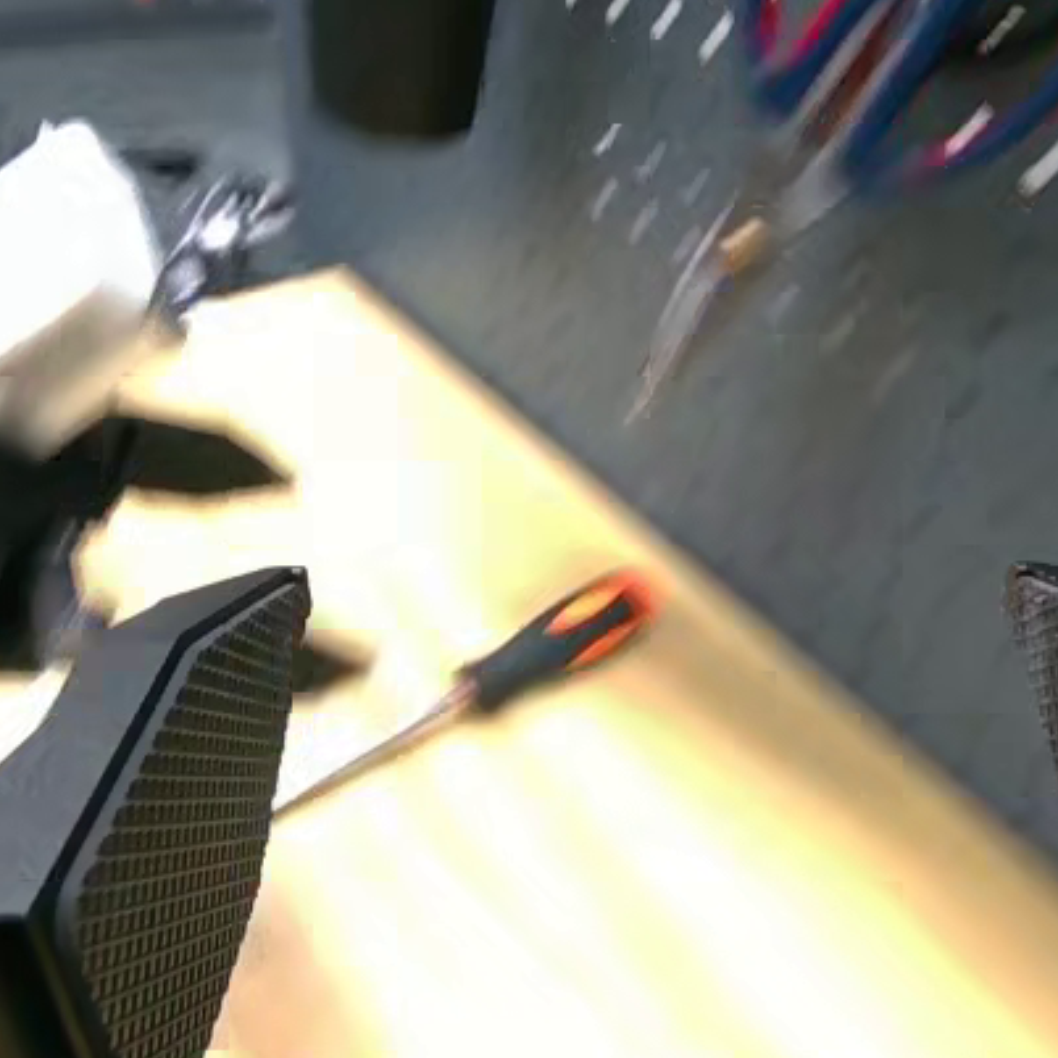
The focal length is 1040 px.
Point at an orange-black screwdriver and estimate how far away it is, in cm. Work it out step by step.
Pixel: (598, 619)
Endpoints: (319, 780), (648, 592)
Size in pixels = sqrt((648 - 319)**2 + (780 - 592)**2) = 379 px
Physical size ~ 14.0 cm
Depth = focal length * physical size / size in pixels = 1040 * 14.0 / 379 = 38.4 cm
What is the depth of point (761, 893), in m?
0.319
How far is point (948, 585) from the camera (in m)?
0.319
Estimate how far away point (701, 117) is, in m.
0.327
